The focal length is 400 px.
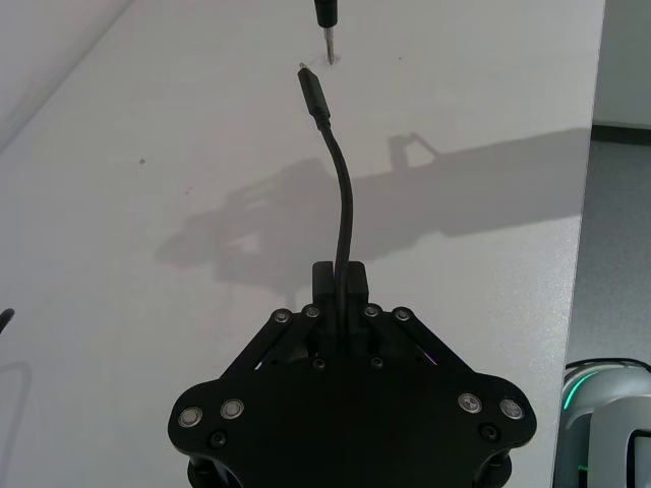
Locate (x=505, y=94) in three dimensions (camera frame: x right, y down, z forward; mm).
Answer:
(155, -130, 341)

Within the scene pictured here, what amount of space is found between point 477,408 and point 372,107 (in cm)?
31.5

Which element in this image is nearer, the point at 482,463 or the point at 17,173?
the point at 482,463

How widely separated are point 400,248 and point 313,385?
0.612ft

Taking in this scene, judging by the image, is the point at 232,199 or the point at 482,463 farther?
the point at 232,199

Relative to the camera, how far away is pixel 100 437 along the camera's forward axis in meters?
0.26

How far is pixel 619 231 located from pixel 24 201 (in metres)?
1.11

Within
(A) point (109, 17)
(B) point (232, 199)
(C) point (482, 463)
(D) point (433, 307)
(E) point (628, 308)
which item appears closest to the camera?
(C) point (482, 463)

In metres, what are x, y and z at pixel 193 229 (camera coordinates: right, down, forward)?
(-0.111, -0.014, 0.341)

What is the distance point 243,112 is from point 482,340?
0.32 m

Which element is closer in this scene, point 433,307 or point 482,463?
point 482,463

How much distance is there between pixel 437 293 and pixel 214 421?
189 millimetres

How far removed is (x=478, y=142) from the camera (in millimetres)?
315

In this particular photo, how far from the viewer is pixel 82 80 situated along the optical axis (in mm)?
495

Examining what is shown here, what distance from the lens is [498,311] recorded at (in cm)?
24.4

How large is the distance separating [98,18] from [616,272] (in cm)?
106.5

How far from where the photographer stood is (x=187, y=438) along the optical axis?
9.5 cm

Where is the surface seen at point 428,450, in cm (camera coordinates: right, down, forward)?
(2.4, 4.7, 9.1)

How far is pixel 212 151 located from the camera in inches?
15.38

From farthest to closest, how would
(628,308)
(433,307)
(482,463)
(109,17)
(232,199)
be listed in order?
(628,308)
(109,17)
(232,199)
(433,307)
(482,463)

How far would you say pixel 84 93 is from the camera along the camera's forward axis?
48.1 cm

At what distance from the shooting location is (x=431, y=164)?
313 mm

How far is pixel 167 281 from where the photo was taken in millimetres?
313
